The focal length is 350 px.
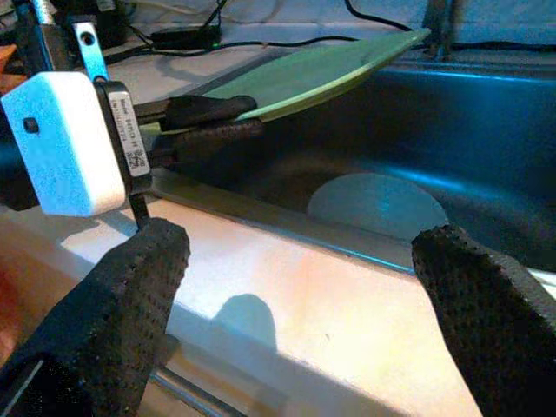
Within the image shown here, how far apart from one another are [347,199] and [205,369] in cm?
29.1

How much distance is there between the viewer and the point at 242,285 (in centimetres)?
19.3

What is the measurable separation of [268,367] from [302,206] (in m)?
0.37

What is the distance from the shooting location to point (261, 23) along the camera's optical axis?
25.61 inches

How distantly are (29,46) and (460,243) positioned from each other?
175mm

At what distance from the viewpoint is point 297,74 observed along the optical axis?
0.856ft

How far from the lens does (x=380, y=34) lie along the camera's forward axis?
0.54 meters

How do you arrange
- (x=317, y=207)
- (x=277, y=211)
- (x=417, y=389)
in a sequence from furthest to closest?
(x=317, y=207)
(x=277, y=211)
(x=417, y=389)

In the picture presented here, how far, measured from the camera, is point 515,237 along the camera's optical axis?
43.8 cm

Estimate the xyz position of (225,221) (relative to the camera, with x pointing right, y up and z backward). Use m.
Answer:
(-0.037, -0.012, -0.239)

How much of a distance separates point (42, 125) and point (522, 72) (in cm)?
50.0

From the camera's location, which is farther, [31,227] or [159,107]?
[31,227]

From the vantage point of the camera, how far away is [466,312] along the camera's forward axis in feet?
0.26

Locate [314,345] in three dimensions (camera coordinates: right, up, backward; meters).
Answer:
(0.016, -0.065, -0.158)

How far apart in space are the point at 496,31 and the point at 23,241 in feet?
2.00

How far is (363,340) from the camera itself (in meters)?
0.16

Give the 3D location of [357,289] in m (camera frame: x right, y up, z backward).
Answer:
(0.041, -0.045, -0.181)

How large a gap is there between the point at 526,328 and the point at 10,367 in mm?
85

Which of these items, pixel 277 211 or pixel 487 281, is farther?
pixel 277 211

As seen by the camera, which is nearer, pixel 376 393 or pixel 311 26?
pixel 376 393

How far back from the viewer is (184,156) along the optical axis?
0.19m

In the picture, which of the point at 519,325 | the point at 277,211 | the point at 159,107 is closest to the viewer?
the point at 519,325

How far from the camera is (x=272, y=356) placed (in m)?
0.16
